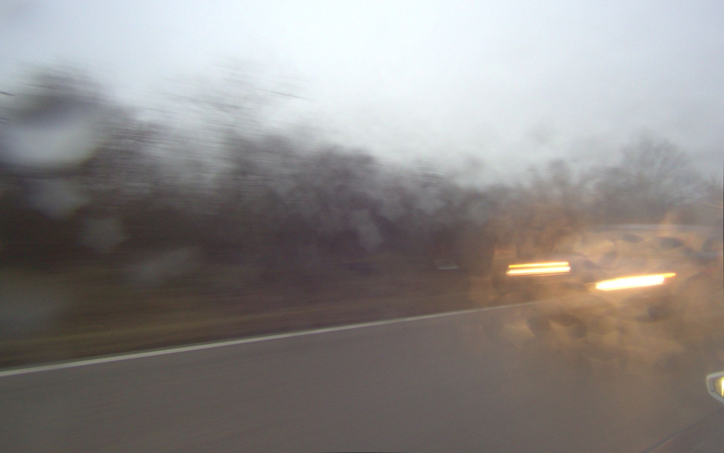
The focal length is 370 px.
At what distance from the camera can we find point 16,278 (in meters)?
6.62

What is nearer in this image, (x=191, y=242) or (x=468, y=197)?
(x=191, y=242)

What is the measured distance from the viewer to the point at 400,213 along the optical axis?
466 inches

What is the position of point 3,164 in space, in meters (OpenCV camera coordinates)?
(-7.38, -1.28, 7.59)

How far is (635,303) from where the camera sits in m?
5.81

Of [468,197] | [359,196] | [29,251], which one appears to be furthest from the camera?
[468,197]

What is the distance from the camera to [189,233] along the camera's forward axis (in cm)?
880

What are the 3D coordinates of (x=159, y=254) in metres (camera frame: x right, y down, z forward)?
(-4.53, 0.53, 8.20)

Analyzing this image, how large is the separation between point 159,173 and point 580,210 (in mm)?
17873

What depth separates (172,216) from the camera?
8.92 meters

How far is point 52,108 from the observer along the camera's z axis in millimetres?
8218

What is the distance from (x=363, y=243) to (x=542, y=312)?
5372mm

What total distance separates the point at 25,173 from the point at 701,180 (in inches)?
1288

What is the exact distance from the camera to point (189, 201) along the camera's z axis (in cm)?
871

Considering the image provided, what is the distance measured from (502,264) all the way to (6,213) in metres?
13.1

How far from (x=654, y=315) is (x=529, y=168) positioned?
723 inches

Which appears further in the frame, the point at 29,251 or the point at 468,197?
the point at 468,197

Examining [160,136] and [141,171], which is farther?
[160,136]

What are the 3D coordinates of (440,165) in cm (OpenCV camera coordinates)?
(284, -227, 1384)

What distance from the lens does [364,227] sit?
1112 centimetres

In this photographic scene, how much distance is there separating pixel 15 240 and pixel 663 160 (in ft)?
110

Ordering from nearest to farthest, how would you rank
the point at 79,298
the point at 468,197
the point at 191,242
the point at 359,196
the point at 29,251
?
the point at 79,298 < the point at 29,251 < the point at 191,242 < the point at 359,196 < the point at 468,197

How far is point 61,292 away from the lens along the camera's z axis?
21.7 feet
